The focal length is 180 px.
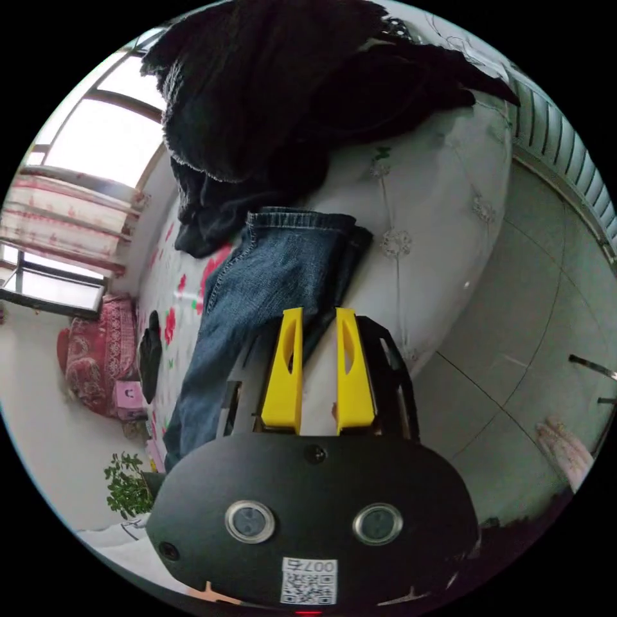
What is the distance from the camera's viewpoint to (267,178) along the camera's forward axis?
26.2cm

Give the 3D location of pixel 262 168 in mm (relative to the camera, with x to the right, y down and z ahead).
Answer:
(-77, -240, 232)

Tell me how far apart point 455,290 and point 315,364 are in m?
0.18

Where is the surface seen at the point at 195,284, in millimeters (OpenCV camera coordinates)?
(-363, -95, 498)

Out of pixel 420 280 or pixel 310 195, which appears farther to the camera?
pixel 310 195

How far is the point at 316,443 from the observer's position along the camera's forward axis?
4.7 cm

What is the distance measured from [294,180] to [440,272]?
281mm

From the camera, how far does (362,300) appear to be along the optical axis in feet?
0.67

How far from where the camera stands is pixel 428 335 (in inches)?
6.30

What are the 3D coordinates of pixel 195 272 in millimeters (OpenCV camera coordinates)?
(-380, -138, 518)

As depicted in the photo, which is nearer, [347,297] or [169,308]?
[347,297]

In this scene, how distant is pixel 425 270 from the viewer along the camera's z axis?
16.9cm

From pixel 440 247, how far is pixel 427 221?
0.04 m

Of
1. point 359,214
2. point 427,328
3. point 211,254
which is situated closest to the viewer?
point 427,328

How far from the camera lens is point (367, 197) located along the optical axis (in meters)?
0.22

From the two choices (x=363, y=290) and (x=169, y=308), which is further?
(x=169, y=308)

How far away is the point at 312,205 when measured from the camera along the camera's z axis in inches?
10.77

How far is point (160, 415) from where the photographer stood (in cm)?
68.5

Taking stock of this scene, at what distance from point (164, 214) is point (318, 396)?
87.87 inches

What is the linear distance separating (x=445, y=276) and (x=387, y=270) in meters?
0.07

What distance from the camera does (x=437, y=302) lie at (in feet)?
0.52

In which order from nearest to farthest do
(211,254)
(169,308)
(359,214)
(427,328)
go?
(427,328), (359,214), (211,254), (169,308)

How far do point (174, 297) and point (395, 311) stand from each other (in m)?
0.80
